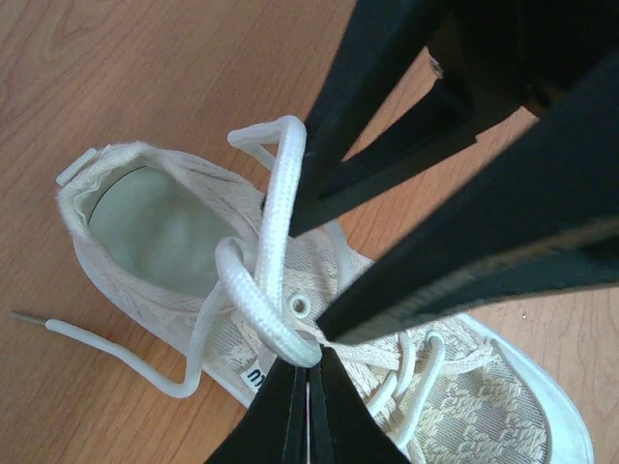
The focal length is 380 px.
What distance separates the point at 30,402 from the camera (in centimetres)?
17.5

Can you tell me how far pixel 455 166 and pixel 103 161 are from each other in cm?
19.5

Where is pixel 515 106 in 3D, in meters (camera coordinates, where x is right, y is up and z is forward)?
(0.060, 0.036, 0.107)

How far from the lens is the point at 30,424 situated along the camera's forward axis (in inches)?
6.81

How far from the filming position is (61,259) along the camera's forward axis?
0.19 meters

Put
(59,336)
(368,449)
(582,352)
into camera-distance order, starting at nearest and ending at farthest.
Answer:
(368,449) → (59,336) → (582,352)

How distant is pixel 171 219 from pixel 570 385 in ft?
0.75

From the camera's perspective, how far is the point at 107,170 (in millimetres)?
122

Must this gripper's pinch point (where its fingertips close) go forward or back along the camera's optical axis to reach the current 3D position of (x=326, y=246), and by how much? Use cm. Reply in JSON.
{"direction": "forward", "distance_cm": 5.4}

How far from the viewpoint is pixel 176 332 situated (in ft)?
0.44

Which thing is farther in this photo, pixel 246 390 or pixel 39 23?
pixel 39 23

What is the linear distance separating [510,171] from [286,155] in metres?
0.05

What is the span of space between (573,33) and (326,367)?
9.2cm

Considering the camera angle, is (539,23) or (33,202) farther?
(33,202)

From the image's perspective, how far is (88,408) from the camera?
177 mm

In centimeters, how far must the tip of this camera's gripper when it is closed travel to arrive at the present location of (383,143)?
6.3

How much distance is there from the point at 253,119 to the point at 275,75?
3.4 centimetres

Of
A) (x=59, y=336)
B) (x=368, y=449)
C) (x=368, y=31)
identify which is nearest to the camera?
(x=368, y=449)

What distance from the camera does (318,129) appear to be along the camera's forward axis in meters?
0.08

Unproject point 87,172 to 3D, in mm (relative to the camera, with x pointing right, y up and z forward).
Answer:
(-69, 19, 118)

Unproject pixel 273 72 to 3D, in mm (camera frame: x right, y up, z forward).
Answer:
(-20, 100, 235)

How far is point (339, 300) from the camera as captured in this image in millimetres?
76

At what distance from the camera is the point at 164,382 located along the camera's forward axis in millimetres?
182

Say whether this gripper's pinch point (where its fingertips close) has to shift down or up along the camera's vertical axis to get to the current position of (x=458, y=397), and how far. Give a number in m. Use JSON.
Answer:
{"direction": "down", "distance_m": 0.038}

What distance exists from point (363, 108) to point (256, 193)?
0.08 metres

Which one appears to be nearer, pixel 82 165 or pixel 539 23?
pixel 539 23

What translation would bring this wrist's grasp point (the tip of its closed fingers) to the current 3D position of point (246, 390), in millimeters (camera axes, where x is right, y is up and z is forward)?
(-22, -23, 42)
